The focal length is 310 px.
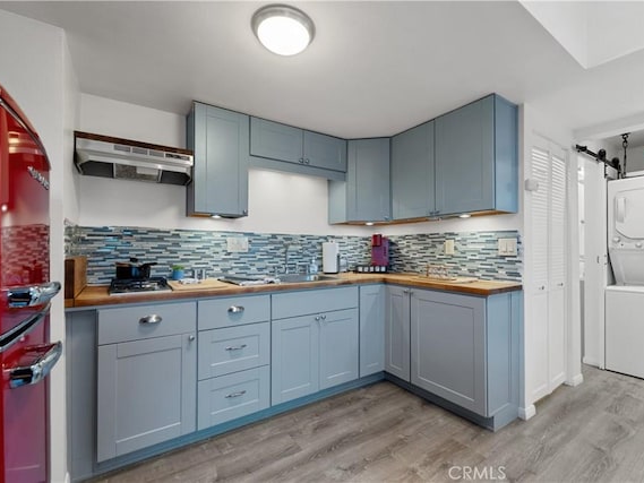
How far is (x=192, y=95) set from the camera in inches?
86.2

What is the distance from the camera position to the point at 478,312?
1972 millimetres

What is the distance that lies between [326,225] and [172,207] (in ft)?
4.64

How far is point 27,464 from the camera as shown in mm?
910

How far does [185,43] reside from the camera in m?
1.64

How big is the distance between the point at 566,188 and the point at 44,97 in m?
3.53

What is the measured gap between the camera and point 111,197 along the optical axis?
224cm

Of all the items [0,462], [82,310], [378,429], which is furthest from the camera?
[378,429]

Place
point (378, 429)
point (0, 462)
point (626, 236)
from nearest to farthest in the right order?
point (0, 462)
point (378, 429)
point (626, 236)

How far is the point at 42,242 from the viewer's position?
1.10m

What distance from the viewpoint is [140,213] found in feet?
7.64

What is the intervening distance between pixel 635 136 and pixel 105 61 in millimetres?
4390

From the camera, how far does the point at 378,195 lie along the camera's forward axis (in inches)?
118

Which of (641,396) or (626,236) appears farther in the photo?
(626,236)

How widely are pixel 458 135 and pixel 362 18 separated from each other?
4.14 ft

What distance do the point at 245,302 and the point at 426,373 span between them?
57.0 inches

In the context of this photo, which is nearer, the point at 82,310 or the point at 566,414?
the point at 82,310

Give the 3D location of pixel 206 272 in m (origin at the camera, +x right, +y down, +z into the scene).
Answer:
(-0.90, 0.24, 2.51)

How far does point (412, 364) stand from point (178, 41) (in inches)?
102

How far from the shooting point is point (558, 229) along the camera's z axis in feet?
8.21

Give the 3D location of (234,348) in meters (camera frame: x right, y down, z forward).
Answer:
(-0.54, 0.67, 2.00)

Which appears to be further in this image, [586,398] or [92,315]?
[586,398]

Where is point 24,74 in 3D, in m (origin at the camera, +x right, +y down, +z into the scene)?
(-1.33, -0.75, 1.46)
